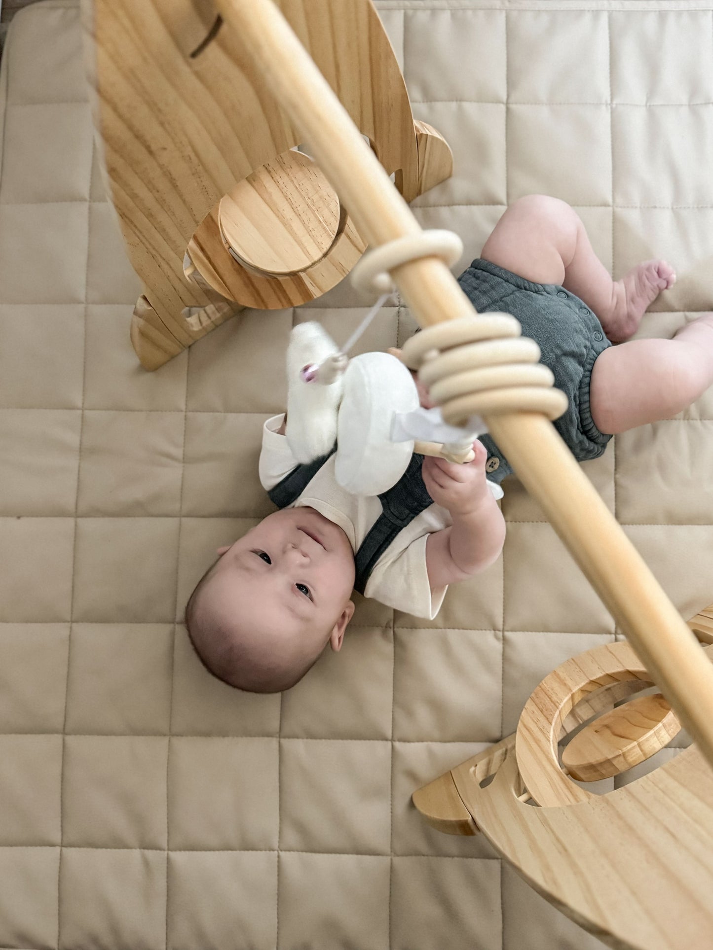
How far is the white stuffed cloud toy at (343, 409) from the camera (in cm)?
56.9
